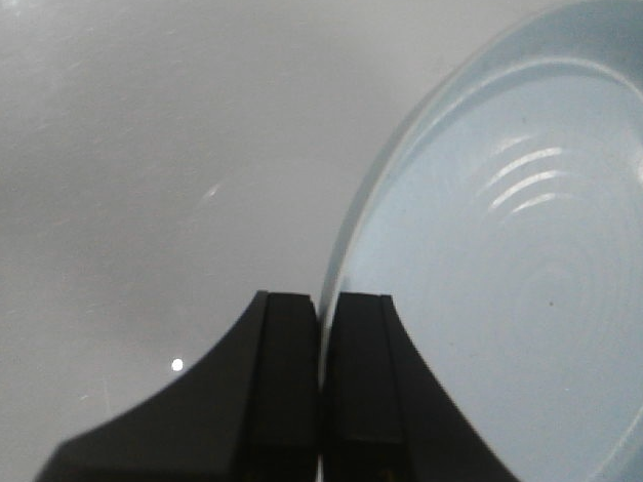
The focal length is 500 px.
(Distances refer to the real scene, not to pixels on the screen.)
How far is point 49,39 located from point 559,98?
0.648ft

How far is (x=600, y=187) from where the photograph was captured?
15.9 cm

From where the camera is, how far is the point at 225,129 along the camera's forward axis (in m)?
0.237

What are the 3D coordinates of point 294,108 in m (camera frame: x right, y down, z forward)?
(-0.013, -0.067, 0.251)

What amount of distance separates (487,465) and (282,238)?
0.186 meters

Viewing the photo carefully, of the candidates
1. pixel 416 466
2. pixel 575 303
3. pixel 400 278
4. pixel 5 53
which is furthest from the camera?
pixel 5 53

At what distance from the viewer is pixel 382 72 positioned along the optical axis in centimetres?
27.0

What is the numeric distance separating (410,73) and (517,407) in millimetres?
186

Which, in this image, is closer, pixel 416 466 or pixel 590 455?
pixel 416 466

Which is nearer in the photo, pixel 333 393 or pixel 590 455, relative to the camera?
pixel 333 393

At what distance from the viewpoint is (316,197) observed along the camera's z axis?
0.255 m

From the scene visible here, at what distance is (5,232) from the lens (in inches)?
7.98

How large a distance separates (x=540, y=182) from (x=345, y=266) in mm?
68

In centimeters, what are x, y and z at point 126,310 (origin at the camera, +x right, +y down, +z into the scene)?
(-8.4, 3.0, 22.0)

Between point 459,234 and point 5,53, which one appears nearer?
point 459,234

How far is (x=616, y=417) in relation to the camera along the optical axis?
18.6 centimetres

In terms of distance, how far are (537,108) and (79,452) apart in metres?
0.137

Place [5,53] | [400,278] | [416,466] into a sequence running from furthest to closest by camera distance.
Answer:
[5,53] → [400,278] → [416,466]

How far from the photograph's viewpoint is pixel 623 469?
189 millimetres

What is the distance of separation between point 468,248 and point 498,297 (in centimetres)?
2.0

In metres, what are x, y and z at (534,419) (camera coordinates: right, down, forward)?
(0.070, 0.058, 0.168)

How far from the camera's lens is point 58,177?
8.27 inches

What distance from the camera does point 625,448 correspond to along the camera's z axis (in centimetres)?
18.9
